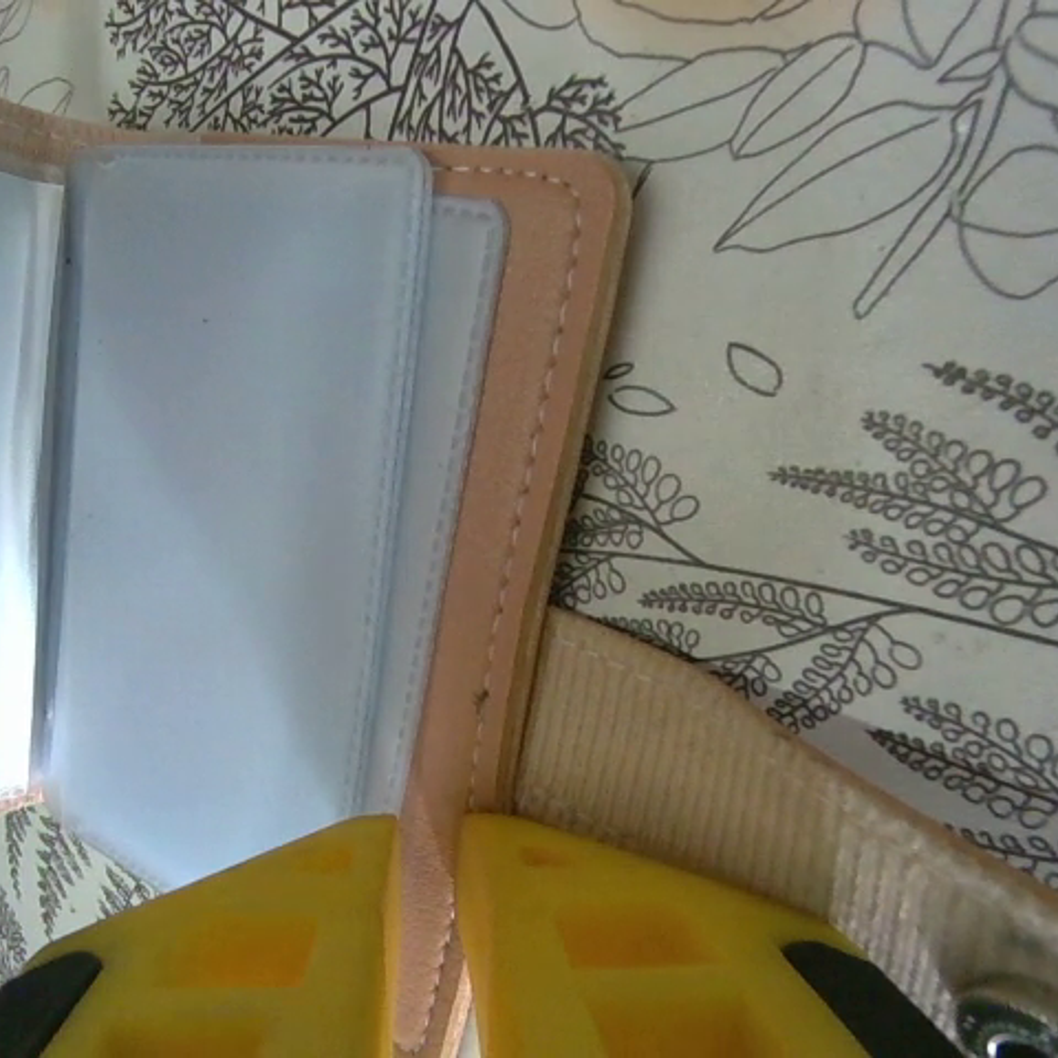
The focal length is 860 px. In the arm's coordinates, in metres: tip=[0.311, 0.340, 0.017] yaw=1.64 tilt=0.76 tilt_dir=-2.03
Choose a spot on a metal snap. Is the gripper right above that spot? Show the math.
Metal snap: pixel (1023, 1023)
Where the gripper would land: (440, 856)
Error right in the picture ≈ 0.052 m
Error up in the picture ≈ 0.001 m
Picture right, in the arm's axes = (cos(yaw), sin(yaw)) = (cos(1.64), sin(1.64)) = (-0.069, 0.998)
Picture up, in the arm's axes = (-sin(yaw), cos(yaw)) = (-0.998, -0.069)
Move = error right * picture right + error up * picture up = 0.052 * (-0.069, 0.998) + 0.001 * (-0.998, -0.069) = (-0.005, 0.052) m
Target = tip + move = (0.311, 0.340) + (-0.005, 0.052) = (0.306, 0.392) m
Length of the move = sqrt((-0.005)^2 + 0.052^2) = 0.052 m
Lined up (within 0.02 m)? 0.052 >= 0.02, so no
